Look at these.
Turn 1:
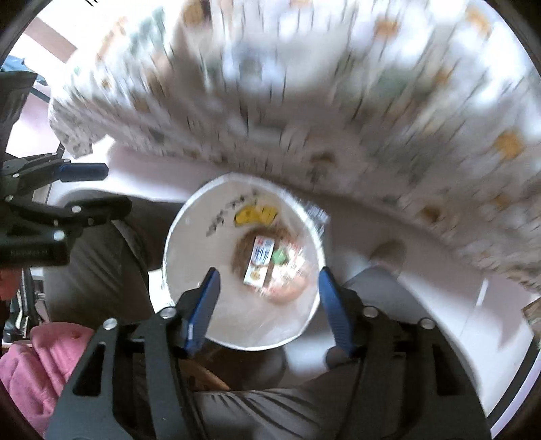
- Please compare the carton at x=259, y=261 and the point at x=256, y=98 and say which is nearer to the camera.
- The point at x=256, y=98.
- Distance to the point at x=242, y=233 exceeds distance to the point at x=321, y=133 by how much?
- 35.9 cm.
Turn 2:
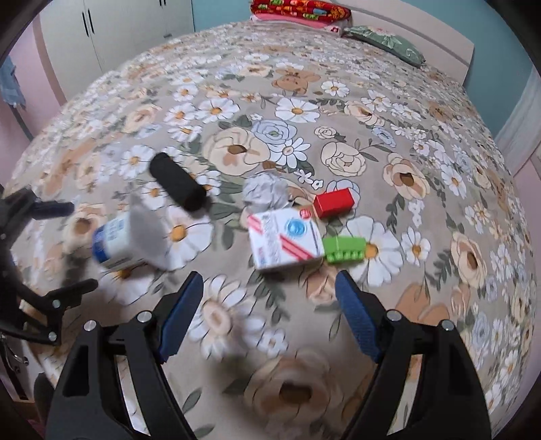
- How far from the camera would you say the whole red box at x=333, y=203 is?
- 20.8 cm.
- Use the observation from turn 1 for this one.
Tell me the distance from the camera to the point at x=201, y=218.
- 35.1 cm.
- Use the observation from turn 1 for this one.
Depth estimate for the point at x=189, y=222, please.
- 33.5 cm.
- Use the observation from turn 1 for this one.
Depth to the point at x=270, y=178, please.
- 31.6 cm.
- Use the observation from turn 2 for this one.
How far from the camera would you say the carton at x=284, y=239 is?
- 15.9 cm.
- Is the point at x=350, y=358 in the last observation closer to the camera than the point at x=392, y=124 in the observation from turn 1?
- No.
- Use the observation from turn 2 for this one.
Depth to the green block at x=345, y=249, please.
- 17.9 cm.
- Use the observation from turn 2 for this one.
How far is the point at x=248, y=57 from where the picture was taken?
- 48.5 cm.
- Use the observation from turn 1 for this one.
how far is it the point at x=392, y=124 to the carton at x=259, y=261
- 45.1 cm.
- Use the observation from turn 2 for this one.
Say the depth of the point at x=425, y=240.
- 20.4 cm.
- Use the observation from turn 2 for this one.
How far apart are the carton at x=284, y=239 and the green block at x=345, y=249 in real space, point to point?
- 6.2 cm.
